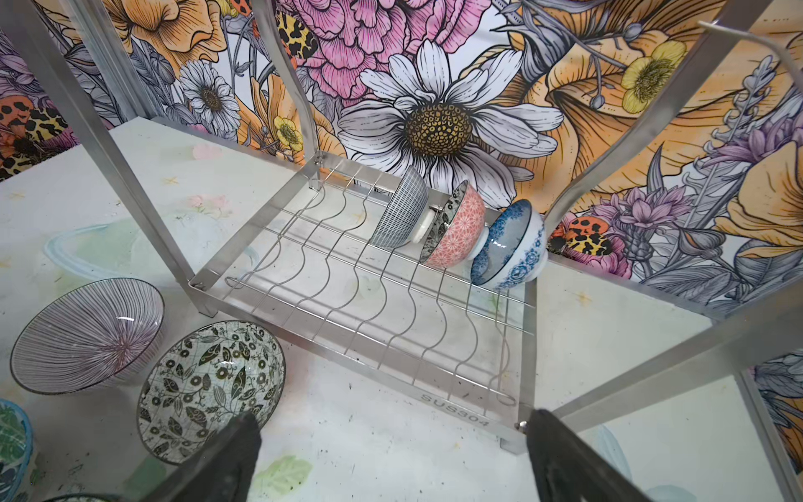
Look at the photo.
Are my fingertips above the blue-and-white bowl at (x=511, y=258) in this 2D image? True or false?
False.
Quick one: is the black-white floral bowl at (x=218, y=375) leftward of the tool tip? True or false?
True.
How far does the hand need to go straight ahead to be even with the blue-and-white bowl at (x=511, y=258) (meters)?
About 0.215 meters, forward only.
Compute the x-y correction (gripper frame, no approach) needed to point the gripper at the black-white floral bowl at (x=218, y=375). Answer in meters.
The gripper should go 0.182 meters left and 0.143 meters down.
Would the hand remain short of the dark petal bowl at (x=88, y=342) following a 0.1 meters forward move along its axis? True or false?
True.
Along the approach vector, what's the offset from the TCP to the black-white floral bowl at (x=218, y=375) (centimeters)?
15.7 centimeters or so.
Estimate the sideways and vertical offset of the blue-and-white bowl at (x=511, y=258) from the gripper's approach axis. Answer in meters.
The alignment correction needed for the blue-and-white bowl at (x=511, y=258) in gripper coordinates is 0.133 meters right and 0.045 meters down.
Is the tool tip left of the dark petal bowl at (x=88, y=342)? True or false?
False.
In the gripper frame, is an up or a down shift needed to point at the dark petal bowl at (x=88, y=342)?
To aim directly at the dark petal bowl at (x=88, y=342), the end effector must shift, in its own frame, down.
